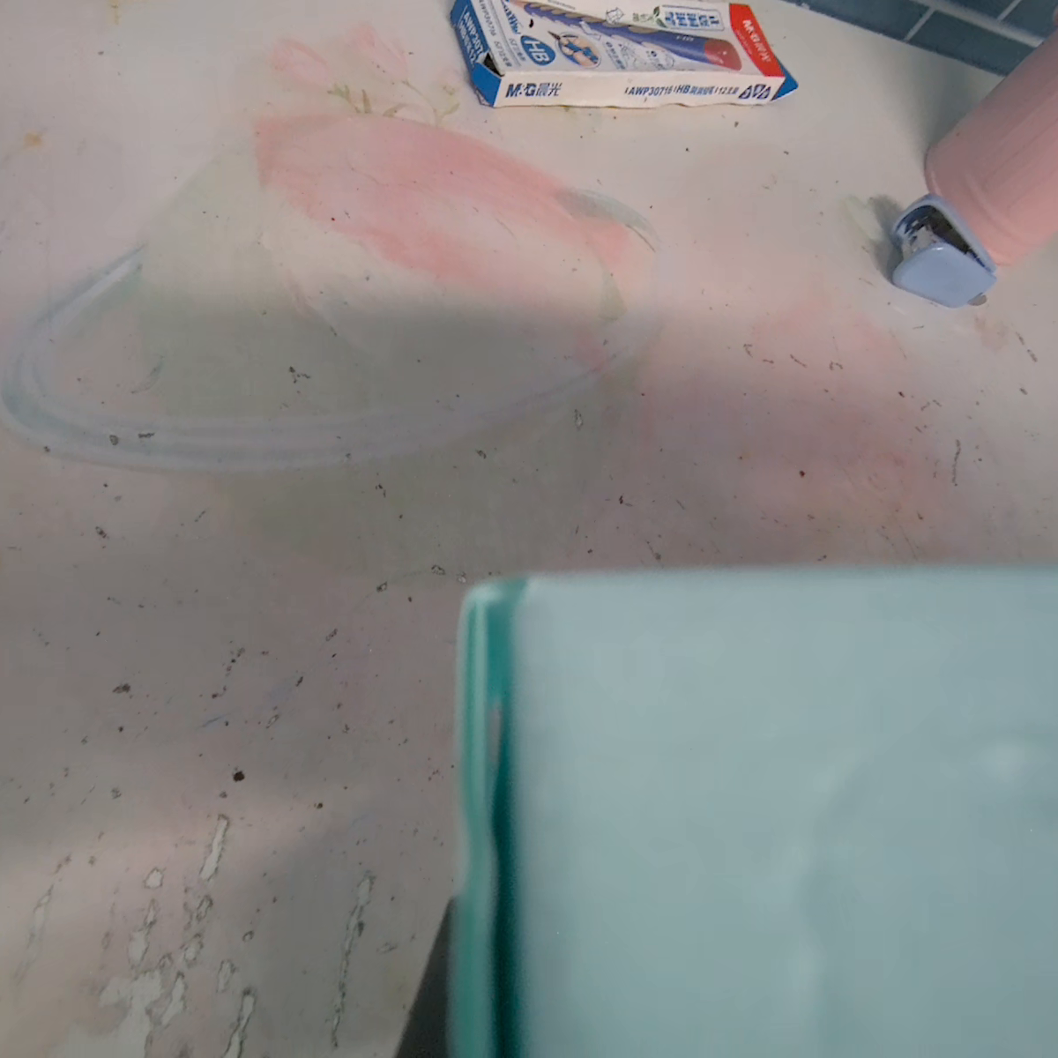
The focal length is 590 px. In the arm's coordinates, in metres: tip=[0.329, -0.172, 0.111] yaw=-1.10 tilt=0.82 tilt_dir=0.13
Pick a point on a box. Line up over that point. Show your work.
Box: at (560, 53)
Going straight down, the gripper lands at: (376, 848)
Error right in the picture ≈ 0.064 m
Error up in the picture ≈ 0.325 m
Picture right, in the arm's axes = (cos(yaw), sin(yaw)) = (cos(-1.10), sin(-1.10)) = (0.454, -0.891)
Picture up, in the arm's axes = (-sin(yaw), cos(yaw)) = (0.891, 0.454)
Move = error right × picture right + error up × picture up = 0.064 × (0.454, -0.891) + 0.325 × (0.891, 0.454) = (0.319, 0.091) m
New position = tip + move = (0.329, -0.172) + (0.319, 0.091) = (0.648, -0.081) m
Distance to move = √(0.319² + 0.091²) = 0.332 m
Lined up already (within 0.02 m)? 0.332 ≥ 0.02, so no
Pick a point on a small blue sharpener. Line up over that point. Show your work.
Small blue sharpener: at (949, 270)
Going straight down, the gripper lands at: (376, 848)
Error right in the picture ≈ 0.300 m
Error up in the picture ≈ 0.272 m
Picture right, in the arm's axes = (cos(yaw), sin(yaw)) = (cos(-1.10), sin(-1.10)) = (0.454, -0.891)
Picture up, in the arm's axes = (-sin(yaw), cos(yaw)) = (0.891, 0.454)
Move = error right × picture right + error up × picture up = 0.300 × (0.454, -0.891) + 0.272 × (0.891, 0.454) = (0.379, -0.144) m
New position = tip + move = (0.329, -0.172) + (0.379, -0.144) = (0.708, -0.316) m
Distance to move = √(0.379² + (-0.144)²) = 0.405 m
Lined up already (within 0.02 m)? 0.405 ≥ 0.02, so no
